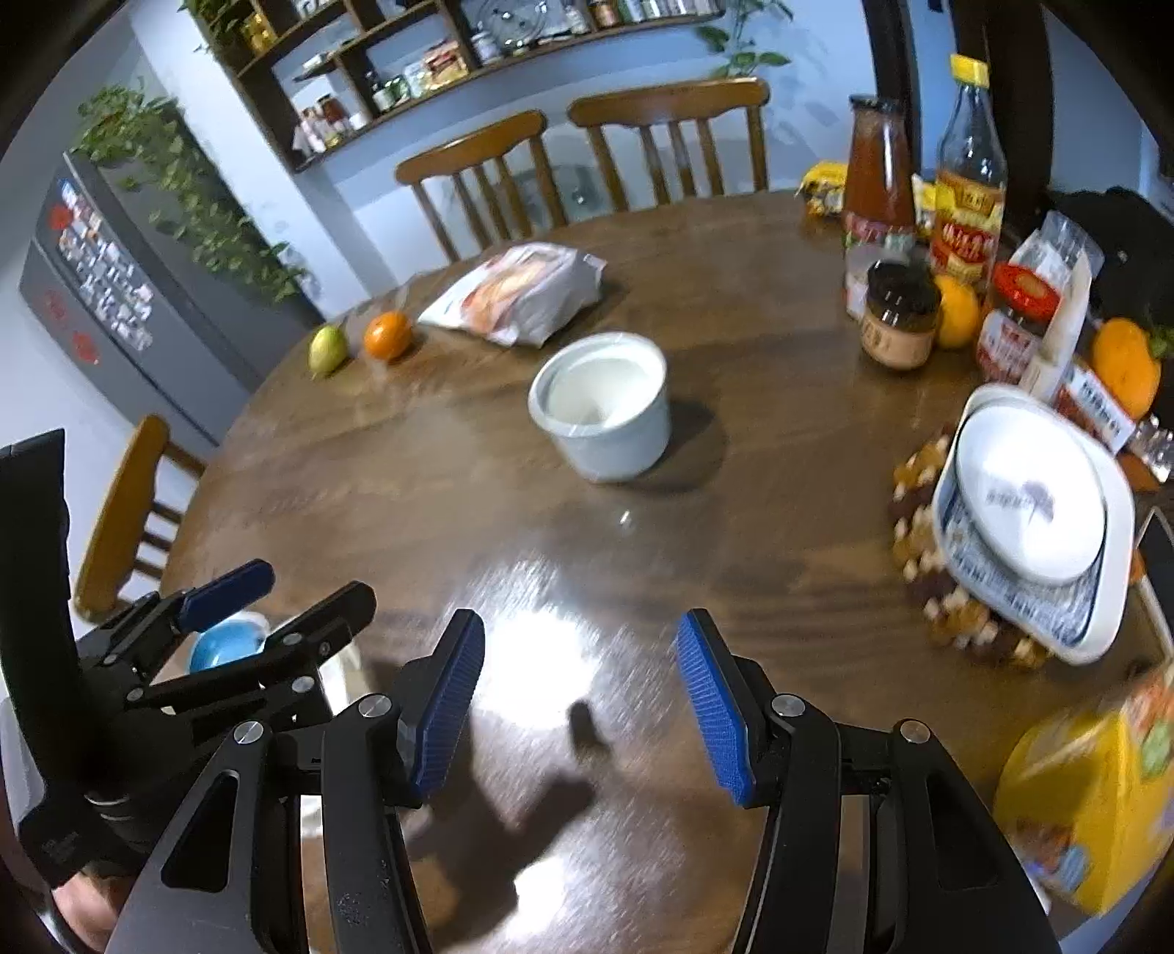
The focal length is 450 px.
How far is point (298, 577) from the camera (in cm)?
34.9
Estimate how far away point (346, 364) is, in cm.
53.7
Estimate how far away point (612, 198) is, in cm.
86.8
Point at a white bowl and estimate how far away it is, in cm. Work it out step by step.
Position in the image: (601, 395)
Endpoints: (595, 335), (602, 481)
Span in the image = sqrt((602 - 595)^2 + (481 - 335)^2) = 146 px
True span ≈ 9.8 cm
Depth = focal length * true span / span in the image = 450 * 9.8 / 146 = 30.2 cm
